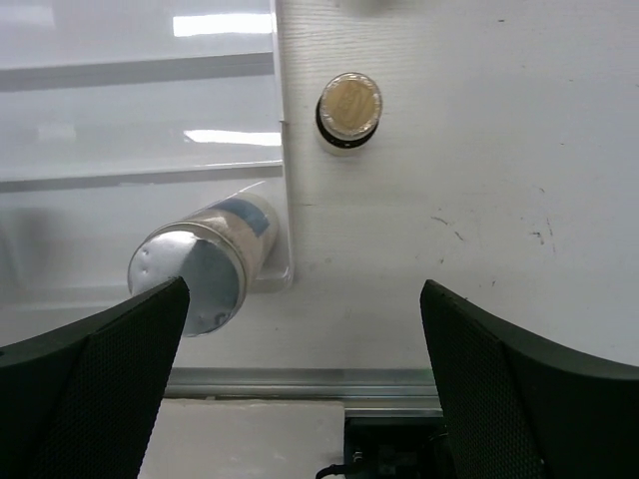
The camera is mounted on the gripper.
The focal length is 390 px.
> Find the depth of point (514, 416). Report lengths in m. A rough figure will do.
Somewhere near 0.08 metres.
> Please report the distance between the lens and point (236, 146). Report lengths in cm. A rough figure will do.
The camera is 32 centimetres from point (236, 146).
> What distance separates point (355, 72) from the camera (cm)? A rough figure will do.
The camera is 31 centimetres from point (355, 72).
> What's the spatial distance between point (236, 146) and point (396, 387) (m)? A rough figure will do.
Approximately 0.27 metres.
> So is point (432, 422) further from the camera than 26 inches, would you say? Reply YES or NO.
NO
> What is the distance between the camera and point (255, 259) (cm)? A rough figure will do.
I'd estimate 23 centimetres.
